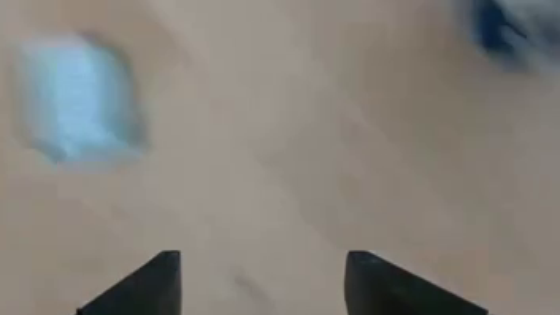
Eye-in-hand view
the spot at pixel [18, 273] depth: 17 cm
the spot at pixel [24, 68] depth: 20 cm
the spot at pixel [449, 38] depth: 24 cm
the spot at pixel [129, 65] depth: 21 cm
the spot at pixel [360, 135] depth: 22 cm
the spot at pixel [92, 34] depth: 21 cm
